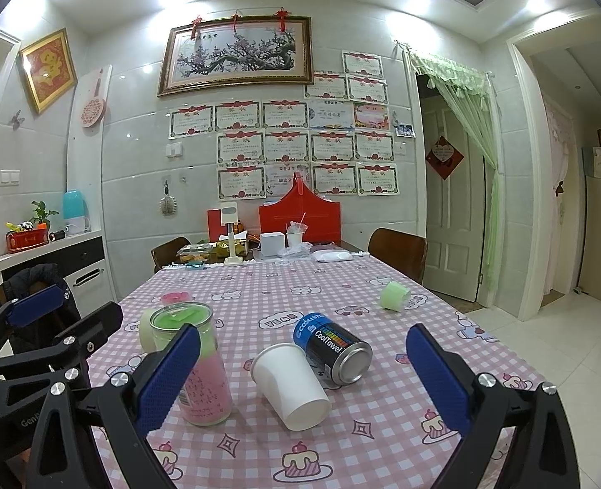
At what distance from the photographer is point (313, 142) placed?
1443 mm

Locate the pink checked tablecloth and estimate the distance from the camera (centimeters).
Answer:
(387,453), 18.4 centimeters

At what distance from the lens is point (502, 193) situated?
1665 millimetres

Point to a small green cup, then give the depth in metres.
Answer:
[394, 297], 0.494 metres

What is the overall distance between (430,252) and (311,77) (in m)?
1.997

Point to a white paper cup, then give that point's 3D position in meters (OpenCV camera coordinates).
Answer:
[291, 388], at (-0.009, 0.146, 0.234)

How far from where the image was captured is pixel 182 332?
98 mm

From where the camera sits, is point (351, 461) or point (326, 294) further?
point (326, 294)

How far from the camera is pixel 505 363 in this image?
272 millimetres

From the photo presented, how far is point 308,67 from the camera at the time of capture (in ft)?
4.361

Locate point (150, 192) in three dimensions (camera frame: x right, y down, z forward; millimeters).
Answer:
(-908, -319, 1357)

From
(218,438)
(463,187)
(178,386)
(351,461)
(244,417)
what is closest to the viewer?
(178,386)

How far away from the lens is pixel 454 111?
1.486 m

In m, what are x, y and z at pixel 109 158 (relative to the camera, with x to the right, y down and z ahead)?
(-1.238, -0.573, 1.270)

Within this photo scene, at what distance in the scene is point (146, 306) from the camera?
0.566m

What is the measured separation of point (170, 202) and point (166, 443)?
1.429 m

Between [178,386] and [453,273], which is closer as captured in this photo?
[178,386]

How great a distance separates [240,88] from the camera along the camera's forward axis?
1.326 meters

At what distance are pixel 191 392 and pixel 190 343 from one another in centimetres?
16.8

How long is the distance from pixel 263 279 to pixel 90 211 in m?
1.408
